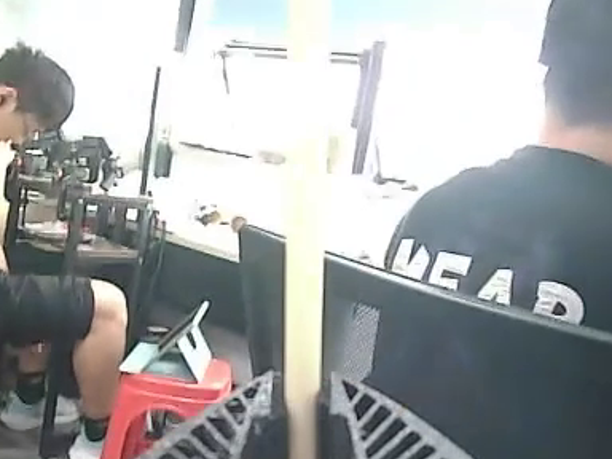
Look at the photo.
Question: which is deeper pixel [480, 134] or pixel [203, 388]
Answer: pixel [480, 134]

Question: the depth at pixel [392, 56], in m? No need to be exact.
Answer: 2.3 m

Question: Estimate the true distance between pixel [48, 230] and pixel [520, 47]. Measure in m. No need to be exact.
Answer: 1.4 m

